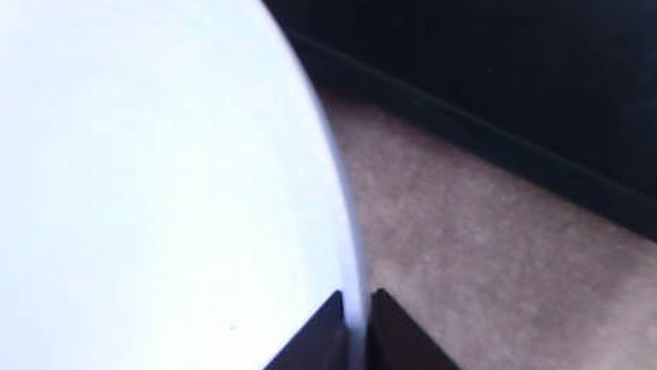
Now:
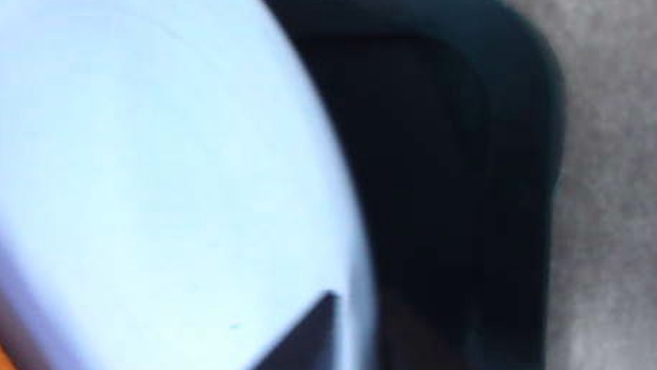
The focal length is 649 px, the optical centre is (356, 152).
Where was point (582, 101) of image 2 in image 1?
out of view
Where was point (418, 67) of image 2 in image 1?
out of view
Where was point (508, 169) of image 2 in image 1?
out of view
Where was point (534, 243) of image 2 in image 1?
out of view
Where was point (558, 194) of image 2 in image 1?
out of view
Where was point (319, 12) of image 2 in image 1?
out of view
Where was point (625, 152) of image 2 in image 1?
out of view
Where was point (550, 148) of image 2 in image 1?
out of view
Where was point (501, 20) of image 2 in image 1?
out of view
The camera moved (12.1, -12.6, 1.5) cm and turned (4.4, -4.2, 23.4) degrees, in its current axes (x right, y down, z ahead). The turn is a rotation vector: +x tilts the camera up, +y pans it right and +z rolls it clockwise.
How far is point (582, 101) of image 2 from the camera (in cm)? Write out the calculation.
Match in image 1: out of view, so can't triangulate
Depth by eye ≈ 12.6 cm
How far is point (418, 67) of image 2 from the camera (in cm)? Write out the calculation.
Match in image 1: out of view, so can't triangulate
Depth by eye ≈ 13.5 cm
